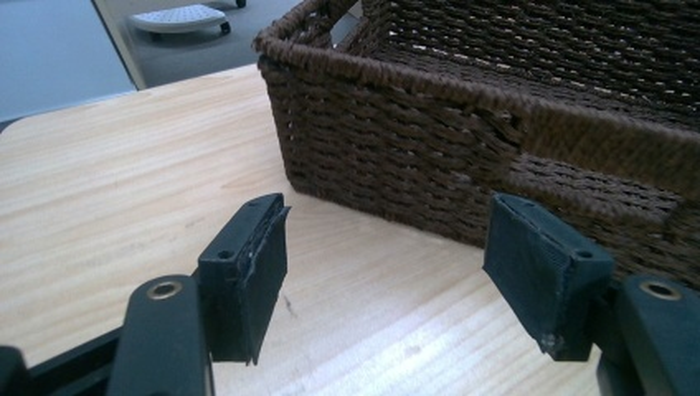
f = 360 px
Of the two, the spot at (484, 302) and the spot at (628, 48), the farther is the spot at (628, 48).
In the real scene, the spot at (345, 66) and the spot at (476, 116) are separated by 8cm, point to point.
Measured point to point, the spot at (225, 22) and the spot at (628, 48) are 178cm apart.
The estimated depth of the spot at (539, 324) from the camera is 8cm.
